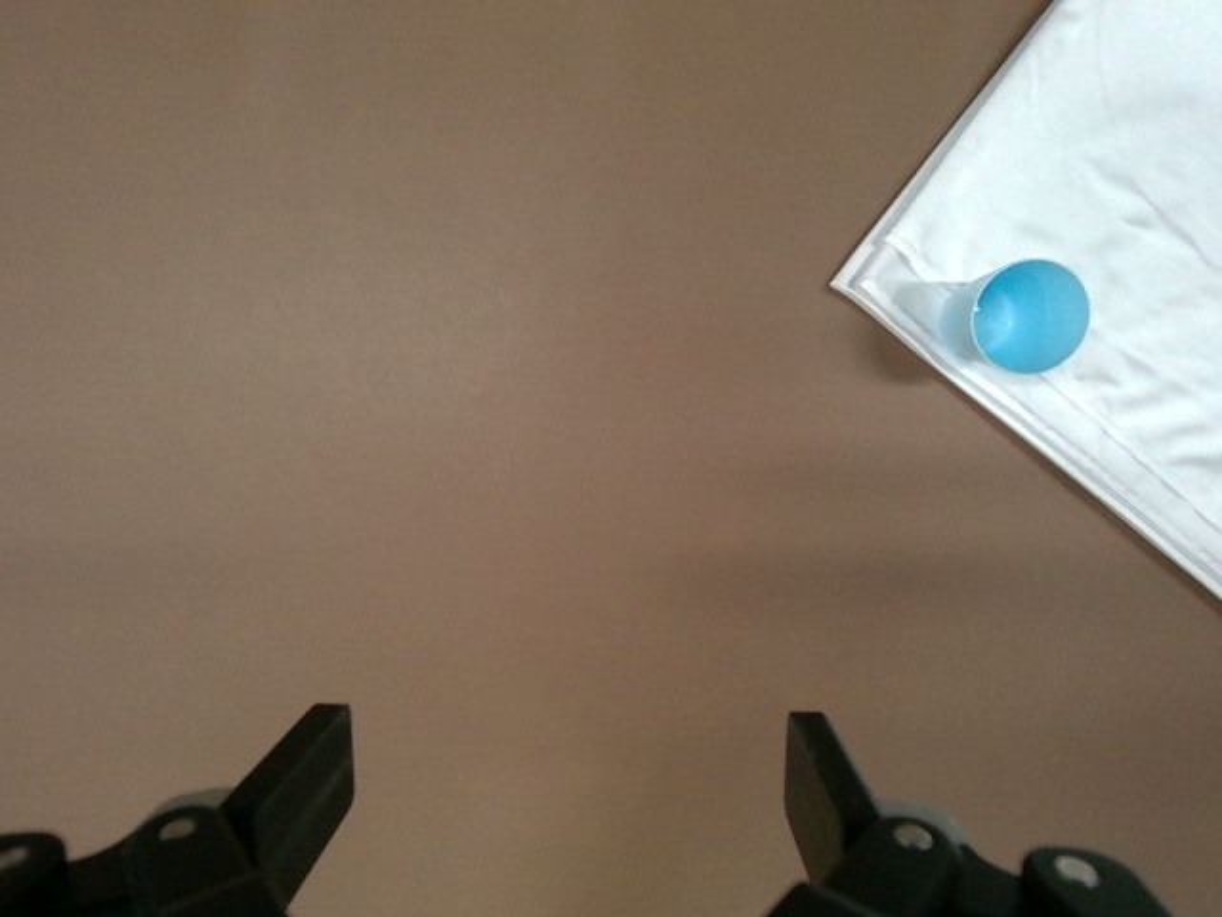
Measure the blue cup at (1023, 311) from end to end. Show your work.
True size ≈ 8.4 cm
Endpoints: (1002, 268), (1052, 368)
Apparent size = √((1052 − 1002)² + (368 − 268)²) = 112 px
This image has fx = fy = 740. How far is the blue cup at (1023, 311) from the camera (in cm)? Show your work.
Distance from the camera = focal length × true size / apparent size = 740 × 8.4 / 112 = 55.5 cm
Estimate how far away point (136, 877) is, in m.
0.096
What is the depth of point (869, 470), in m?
0.581
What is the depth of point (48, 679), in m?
0.585
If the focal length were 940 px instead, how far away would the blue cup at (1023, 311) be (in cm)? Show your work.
Distance from the camera = focal length × true size / apparent size = 940 × 8.4 / 112 = 70.5 cm
